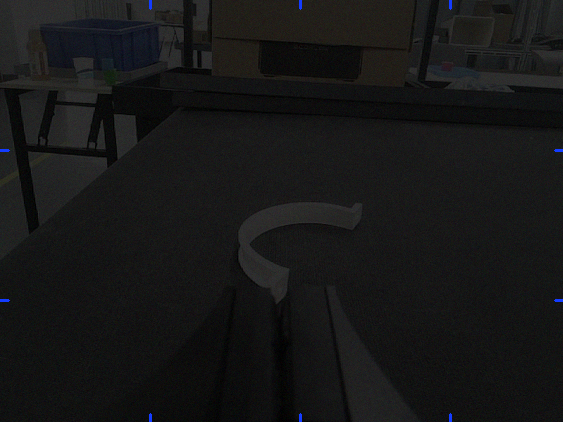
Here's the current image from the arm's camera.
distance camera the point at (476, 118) ~1044 mm
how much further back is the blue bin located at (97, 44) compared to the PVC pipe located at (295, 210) ~1103 mm
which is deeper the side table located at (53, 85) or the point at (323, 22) The side table located at (53, 85)
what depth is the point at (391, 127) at ~975 mm
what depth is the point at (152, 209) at ~532 mm
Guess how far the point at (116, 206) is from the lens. ~539 mm
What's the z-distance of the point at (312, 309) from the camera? ~98 mm
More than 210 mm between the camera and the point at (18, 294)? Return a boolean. True
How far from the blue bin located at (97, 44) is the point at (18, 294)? ~1440 mm
